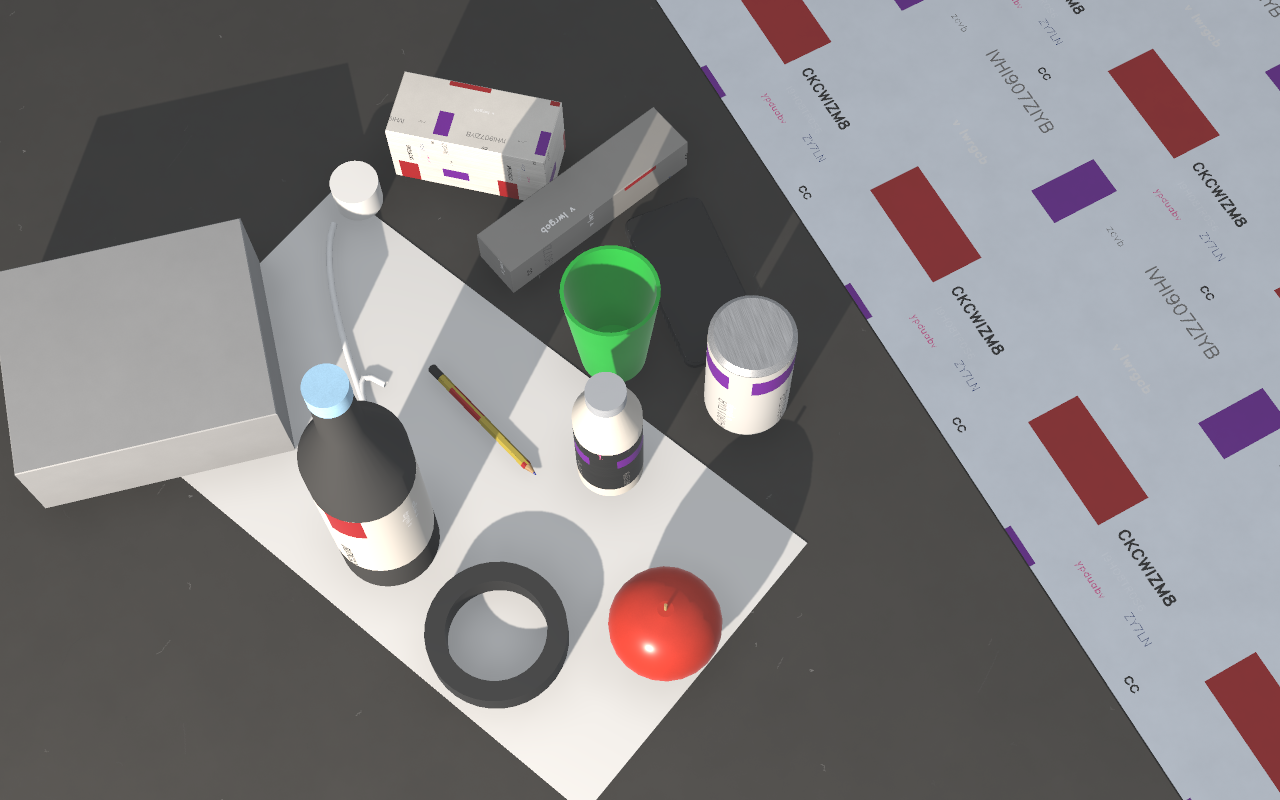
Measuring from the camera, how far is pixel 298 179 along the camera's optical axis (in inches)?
60.32

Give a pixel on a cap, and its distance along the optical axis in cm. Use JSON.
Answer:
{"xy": [356, 190], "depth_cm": 149.3}

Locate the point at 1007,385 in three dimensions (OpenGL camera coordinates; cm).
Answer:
(45.0, 1.8, -225.2)

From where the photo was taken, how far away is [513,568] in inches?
54.14

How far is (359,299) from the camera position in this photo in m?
1.488

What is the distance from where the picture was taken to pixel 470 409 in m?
1.443

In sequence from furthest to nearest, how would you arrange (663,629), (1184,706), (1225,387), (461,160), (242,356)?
(1225,387)
(1184,706)
(461,160)
(242,356)
(663,629)

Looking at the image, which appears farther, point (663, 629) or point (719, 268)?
point (719, 268)

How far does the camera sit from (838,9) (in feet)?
8.080

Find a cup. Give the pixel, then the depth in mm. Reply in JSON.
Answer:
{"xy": [611, 306], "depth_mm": 1449}

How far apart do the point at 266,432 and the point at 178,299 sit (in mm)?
124

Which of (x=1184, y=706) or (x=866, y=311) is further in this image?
(x=866, y=311)

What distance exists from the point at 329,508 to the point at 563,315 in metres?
0.316

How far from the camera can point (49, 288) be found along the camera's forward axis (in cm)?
141.0

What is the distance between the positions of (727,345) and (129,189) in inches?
21.35

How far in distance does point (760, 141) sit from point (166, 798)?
1.320m

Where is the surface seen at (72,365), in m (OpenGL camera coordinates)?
(-0.428, 0.026, -1.385)

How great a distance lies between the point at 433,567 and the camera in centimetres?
140.1

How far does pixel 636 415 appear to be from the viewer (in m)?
1.327
